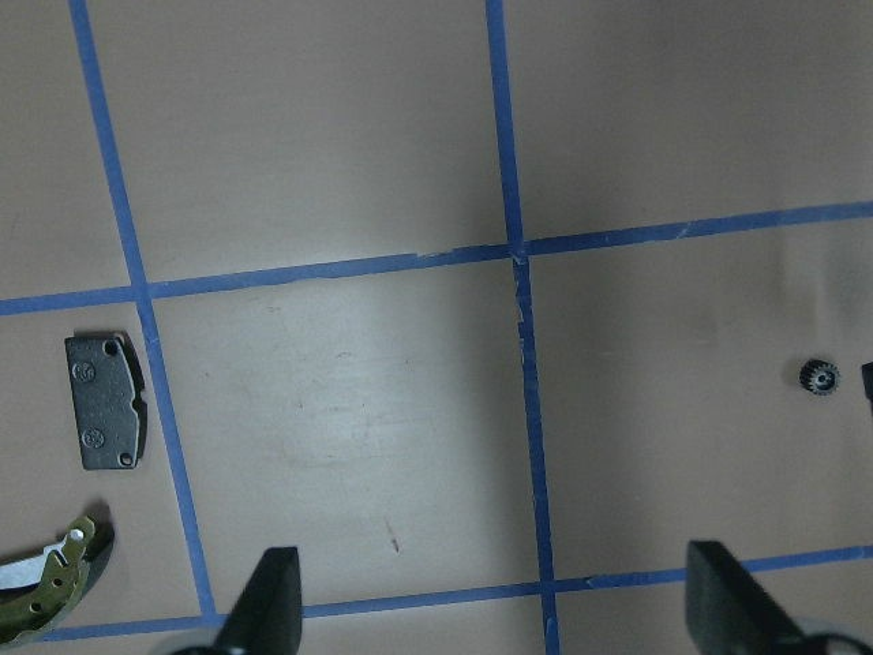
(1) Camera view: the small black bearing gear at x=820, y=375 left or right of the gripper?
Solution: right
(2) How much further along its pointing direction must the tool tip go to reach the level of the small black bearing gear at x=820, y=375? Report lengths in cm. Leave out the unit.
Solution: 25.3
